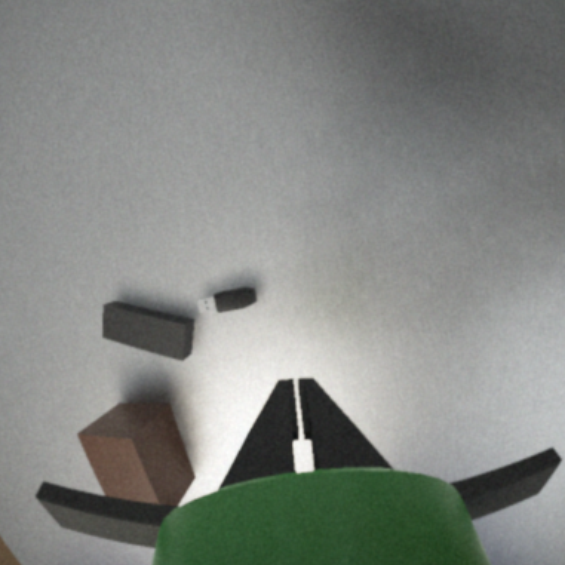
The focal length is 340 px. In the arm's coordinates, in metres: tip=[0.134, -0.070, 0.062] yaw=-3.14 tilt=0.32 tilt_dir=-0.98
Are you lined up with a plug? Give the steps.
Plug: pixel (229, 300)
Going straight down, the gripper lands at: (311, 324)
Gap right in the picture: about -0.045 m
Gap up in the picture: about 0.017 m
Picture right, in the arm's axes = (cos(yaw), sin(yaw)) = (cos(-3.14), sin(-3.14)) = (-1.000, -0.002)
Picture up, in the arm's axes = (-sin(yaw), cos(yaw)) = (0.002, -1.000)
Move = gap right * picture right + gap up * picture up = -0.045 * (-1.000, -0.002) + 0.017 * (0.002, -1.000) = (0.045, -0.017) m
New position = tip + move = (0.134, -0.070) + (0.045, -0.017) = (0.179, -0.087) m
Distance to move = sqrt(0.045^2 + (-0.017)^2) = 0.048 m
Lined up (within 0.02 m)? 0.048 >= 0.02, so no
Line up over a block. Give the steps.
Block: pixel (149, 329)
Going straight down, the gripper lands at: (311, 324)
Gap right in the picture: about -0.099 m
Gap up in the picture: about -0.002 m
Picture right, in the arm's axes = (cos(yaw), sin(yaw)) = (cos(-3.14), sin(-3.14)) = (-1.000, -0.002)
Picture up, in the arm's axes = (-sin(yaw), cos(yaw)) = (0.002, -1.000)
Move = gap right * picture right + gap up * picture up = -0.099 * (-1.000, -0.002) + (-0.002) * (0.002, -1.000) = (0.099, 0.002) m
New position = tip + move = (0.134, -0.070) + (0.099, 0.002) = (0.233, -0.068) m
Distance to move = sqrt(0.099^2 + 0.002^2) = 0.099 m
Lined up before the move (within 0.02 m)? 0.099 >= 0.02, so no
